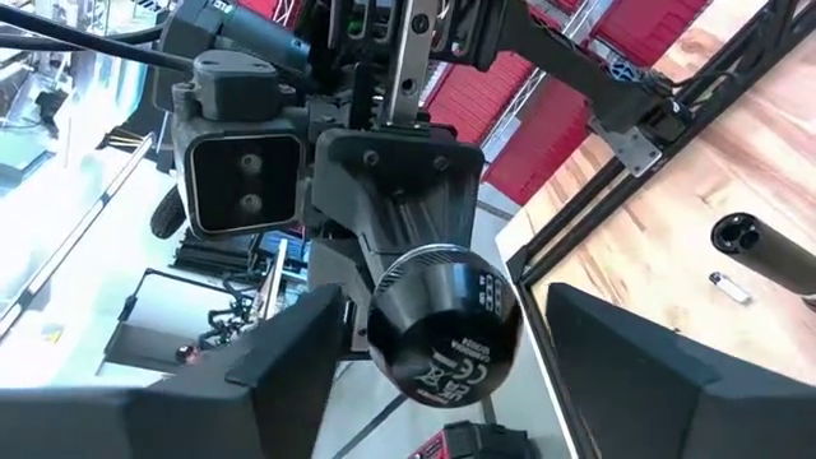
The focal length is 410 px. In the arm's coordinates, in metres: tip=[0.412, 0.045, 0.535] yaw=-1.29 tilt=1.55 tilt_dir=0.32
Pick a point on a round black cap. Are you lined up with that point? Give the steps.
Round black cap: at (444, 328)
Where the gripper would land if it went straight down: (449, 305)
Offset right in the picture ≈ -0.003 m
Offset up in the picture ≈ -0.006 m
Picture right, in the arm's axes = (cos(yaw), sin(yaw)) = (cos(-1.29), sin(-1.29)) = (0.277, -0.961)
Picture up, in the arm's axes = (-sin(yaw), cos(yaw)) = (0.961, 0.277)
Move = offset right × picture right + offset up × picture up = -0.003 × (0.277, -0.961) + (-0.006) × (0.961, 0.277) = (-0.007, 0.001) m
Target = tip + move = (0.412, 0.045) + (-0.007, 0.001) = (0.405, 0.046) m
Length of the move = √((-0.007)² + 0.001²) = 0.007 m
Lined up (within 0.02 m)? 0.007 < 0.02, so yes
